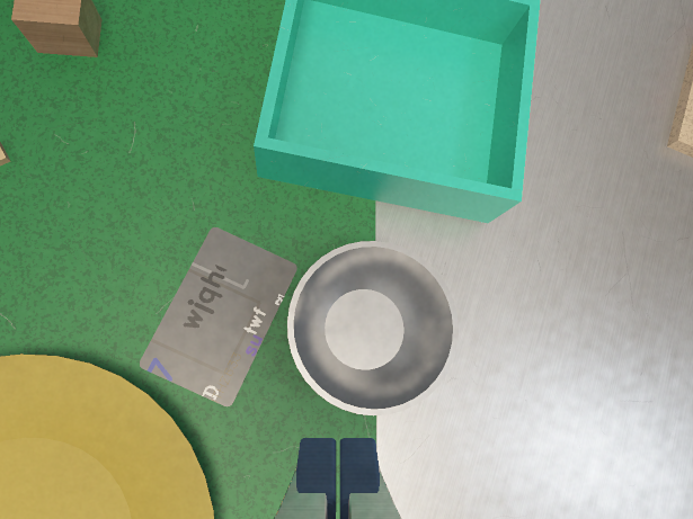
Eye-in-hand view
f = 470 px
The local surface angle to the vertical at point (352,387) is 36°.
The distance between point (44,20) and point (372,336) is 9.6 inches.
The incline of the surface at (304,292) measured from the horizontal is 70°.
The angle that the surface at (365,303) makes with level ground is 0°.
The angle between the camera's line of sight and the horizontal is 76°.
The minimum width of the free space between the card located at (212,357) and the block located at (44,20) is 4.9 inches.
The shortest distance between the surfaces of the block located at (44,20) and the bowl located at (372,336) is 7.1 inches.
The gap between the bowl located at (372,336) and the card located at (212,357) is 0.7 inches.
